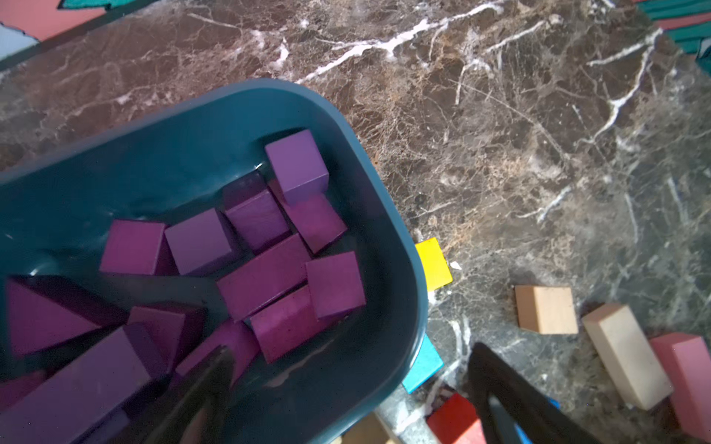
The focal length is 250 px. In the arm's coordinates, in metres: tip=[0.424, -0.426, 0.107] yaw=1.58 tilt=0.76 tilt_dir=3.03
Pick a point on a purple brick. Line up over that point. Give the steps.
Purple brick: at (294, 156)
Spot straight below the gripper: (337, 327)
Gap right in the picture ≈ -0.029 m
Gap up in the picture ≈ 0.095 m
Picture right, in the arm's axes = (cos(yaw), sin(yaw)) = (cos(1.58), sin(1.58)) = (-0.009, 1.000)
Picture up, in the arm's axes = (-sin(yaw), cos(yaw)) = (-1.000, -0.009)
Move = gap right × picture right + gap up × picture up = -0.029 × (-0.009, 1.000) + 0.095 × (-1.000, -0.009) = (-0.095, -0.030) m
Target = tip + move = (0.424, -0.426) + (-0.095, -0.030) = (0.329, -0.456) m
Distance to move = √((-0.095)² + (-0.030)²) = 0.100 m
Lined up before moving (within 0.02 m)? 0.100 ≥ 0.02, so no
